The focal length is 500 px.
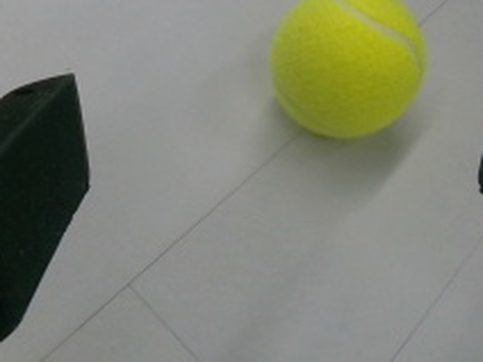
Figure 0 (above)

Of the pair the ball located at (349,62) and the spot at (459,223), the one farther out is the spot at (459,223).
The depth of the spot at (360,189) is 221 mm.
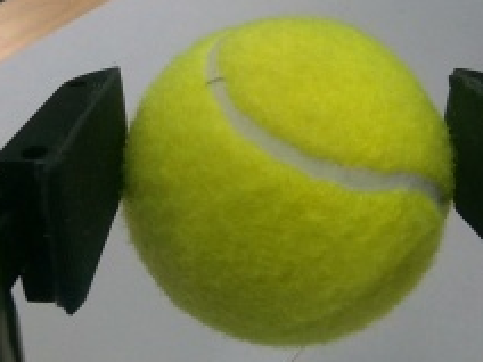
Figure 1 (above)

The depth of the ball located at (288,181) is 66 mm.
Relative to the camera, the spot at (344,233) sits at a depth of 69 mm.
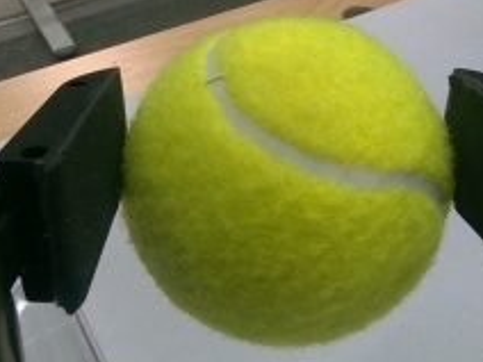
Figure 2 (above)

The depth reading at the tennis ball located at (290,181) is 66 mm.
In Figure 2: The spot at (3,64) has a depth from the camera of 1533 mm.
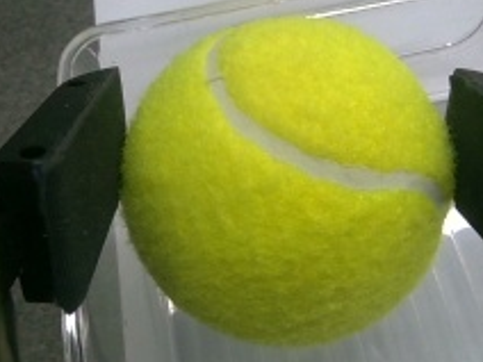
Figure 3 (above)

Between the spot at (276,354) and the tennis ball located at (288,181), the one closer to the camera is the tennis ball located at (288,181).
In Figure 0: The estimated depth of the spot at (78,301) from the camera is 194 mm.
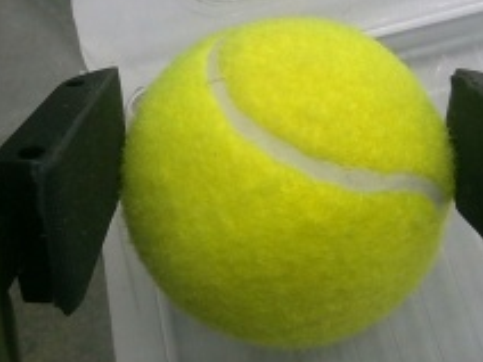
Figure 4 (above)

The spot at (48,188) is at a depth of 71 mm.
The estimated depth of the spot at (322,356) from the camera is 131 mm.
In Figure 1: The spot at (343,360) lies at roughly 242 mm from the camera.
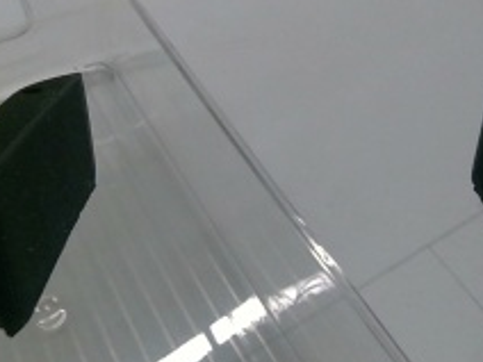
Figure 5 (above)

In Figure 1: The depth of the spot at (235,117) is 68 mm.
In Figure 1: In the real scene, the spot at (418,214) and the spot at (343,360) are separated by 189 mm, point to point.
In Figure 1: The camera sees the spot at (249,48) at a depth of 73 mm.
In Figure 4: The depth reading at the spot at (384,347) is 129 mm.
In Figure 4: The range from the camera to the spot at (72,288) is 79 mm.
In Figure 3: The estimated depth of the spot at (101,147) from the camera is 91 mm.
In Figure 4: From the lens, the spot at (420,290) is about 132 mm away.
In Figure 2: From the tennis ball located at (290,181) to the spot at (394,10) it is 496 mm.
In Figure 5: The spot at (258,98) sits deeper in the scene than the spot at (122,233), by 52 mm.
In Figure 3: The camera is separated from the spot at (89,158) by 85 mm.
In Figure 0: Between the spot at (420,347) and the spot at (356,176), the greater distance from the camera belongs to the spot at (356,176).
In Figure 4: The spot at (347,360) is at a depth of 129 mm.
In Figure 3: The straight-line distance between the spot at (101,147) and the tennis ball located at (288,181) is 41 mm.
